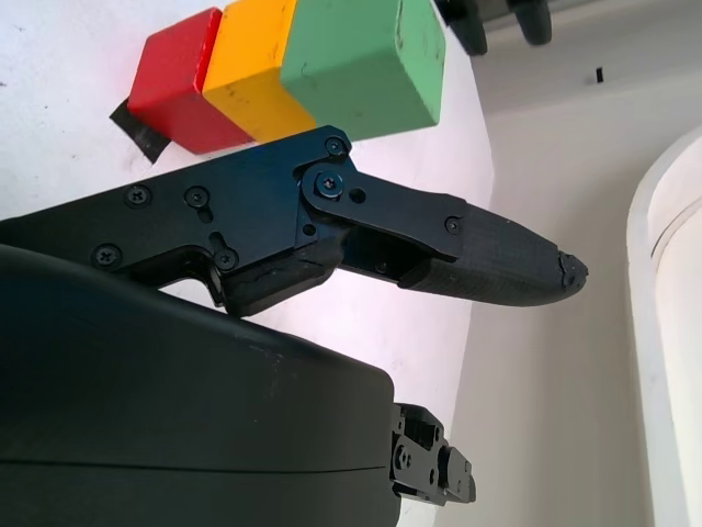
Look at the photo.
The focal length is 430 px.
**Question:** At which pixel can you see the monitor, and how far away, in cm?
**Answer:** No monitor in view, so I can't say.

